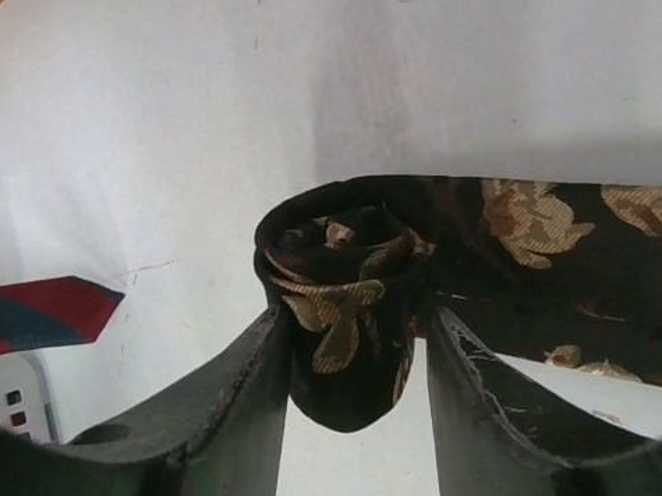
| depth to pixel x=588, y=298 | 14 centimetres |
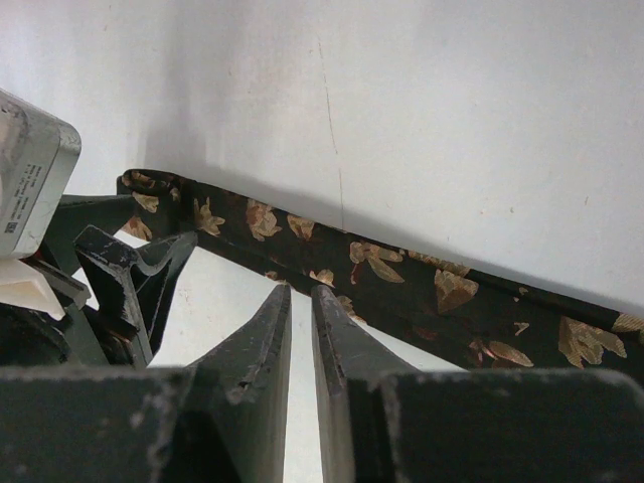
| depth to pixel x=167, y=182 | 29 centimetres |
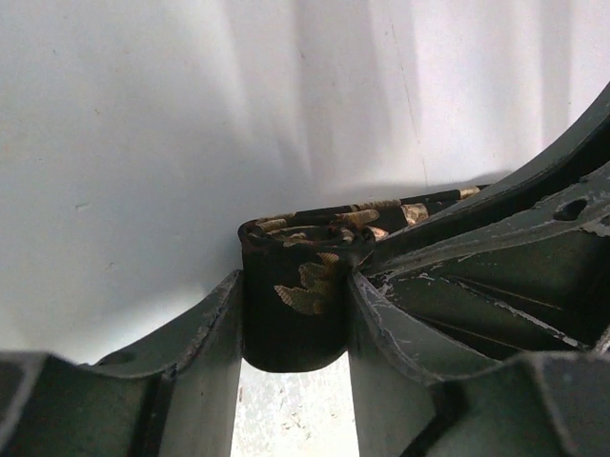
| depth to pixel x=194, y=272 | 15 centimetres |
